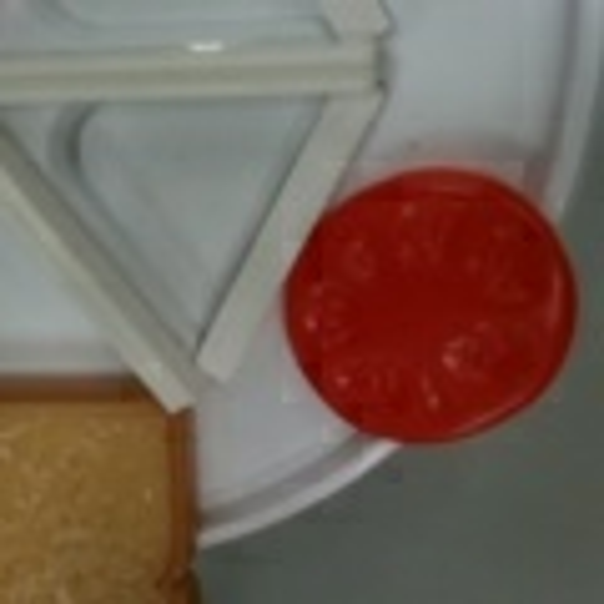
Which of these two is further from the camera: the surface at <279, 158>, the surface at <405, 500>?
Looks like the surface at <405, 500>.

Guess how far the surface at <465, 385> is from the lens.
18.0 cm from the camera.

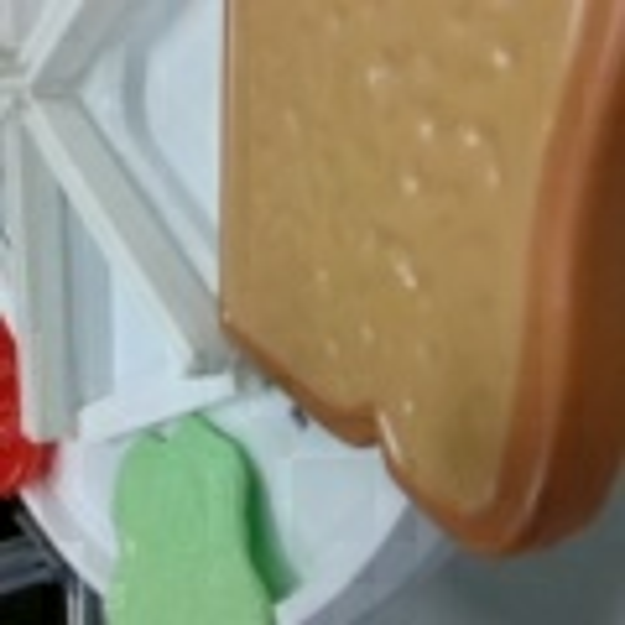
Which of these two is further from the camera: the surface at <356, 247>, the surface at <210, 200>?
Looks like the surface at <210, 200>.

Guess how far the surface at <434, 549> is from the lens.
13.1 cm from the camera.

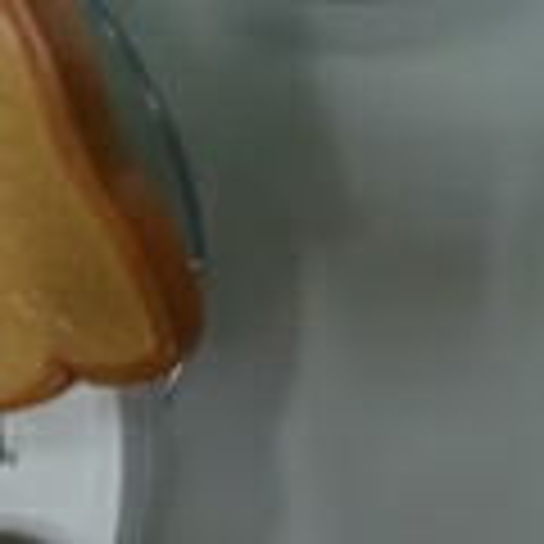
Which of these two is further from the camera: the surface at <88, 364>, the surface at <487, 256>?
Looks like the surface at <487, 256>.

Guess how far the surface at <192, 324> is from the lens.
12.9 cm from the camera.

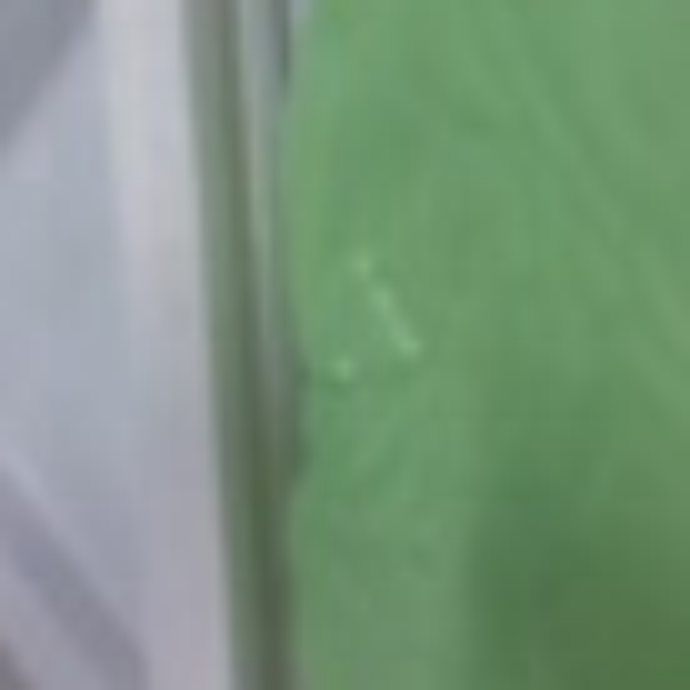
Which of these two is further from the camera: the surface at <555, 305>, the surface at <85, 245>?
Looks like the surface at <85, 245>.

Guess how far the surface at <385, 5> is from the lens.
8.3 cm from the camera.

